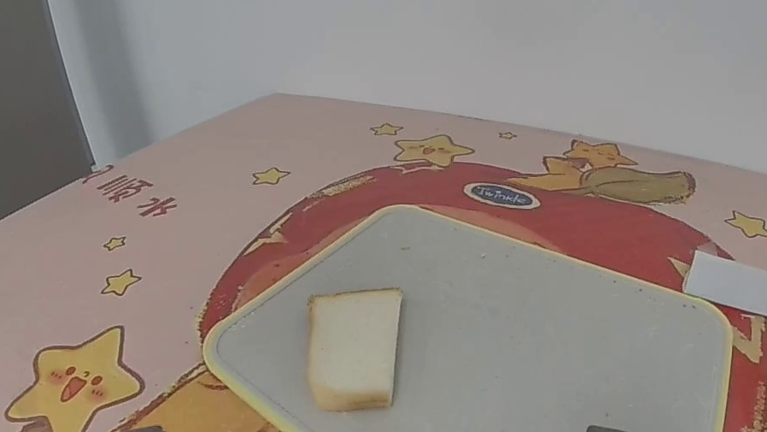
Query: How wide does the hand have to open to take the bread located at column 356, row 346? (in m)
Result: 0.045 metres
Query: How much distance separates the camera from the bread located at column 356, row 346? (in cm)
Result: 22.2 centimetres
